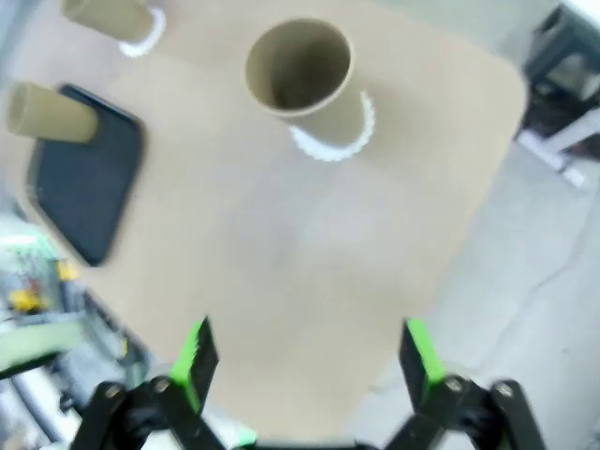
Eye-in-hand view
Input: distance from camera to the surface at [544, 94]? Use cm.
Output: 98.3cm
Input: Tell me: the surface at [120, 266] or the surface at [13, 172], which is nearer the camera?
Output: the surface at [120, 266]
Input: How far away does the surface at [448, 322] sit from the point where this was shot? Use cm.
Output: 122.3cm
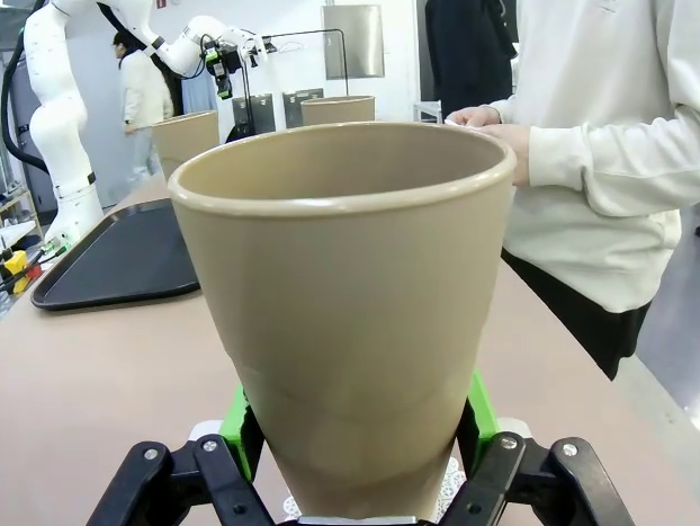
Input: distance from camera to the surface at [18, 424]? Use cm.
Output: 22.6cm
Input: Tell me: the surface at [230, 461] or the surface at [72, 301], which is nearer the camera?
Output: the surface at [230, 461]
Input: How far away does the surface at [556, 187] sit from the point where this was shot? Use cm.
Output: 46.3cm
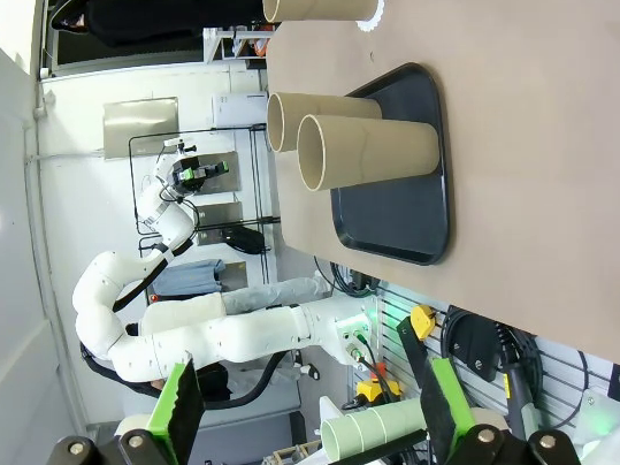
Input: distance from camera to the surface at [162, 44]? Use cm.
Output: 407.8cm
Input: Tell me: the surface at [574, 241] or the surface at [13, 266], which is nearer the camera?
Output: the surface at [574, 241]
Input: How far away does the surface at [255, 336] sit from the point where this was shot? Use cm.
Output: 91.8cm
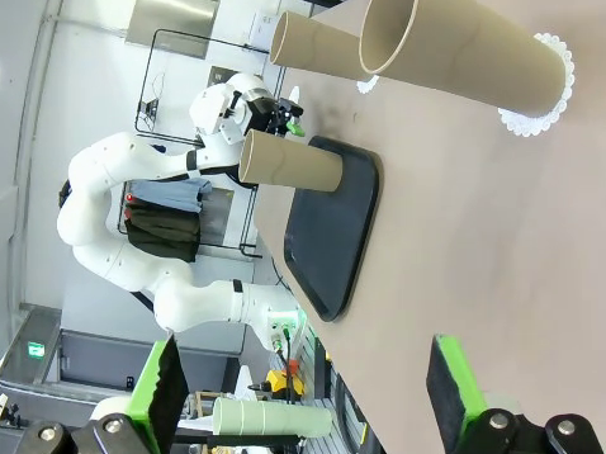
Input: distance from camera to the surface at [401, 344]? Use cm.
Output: 50.9cm
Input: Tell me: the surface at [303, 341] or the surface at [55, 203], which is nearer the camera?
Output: the surface at [303, 341]
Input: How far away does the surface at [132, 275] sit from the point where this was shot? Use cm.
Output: 107.2cm
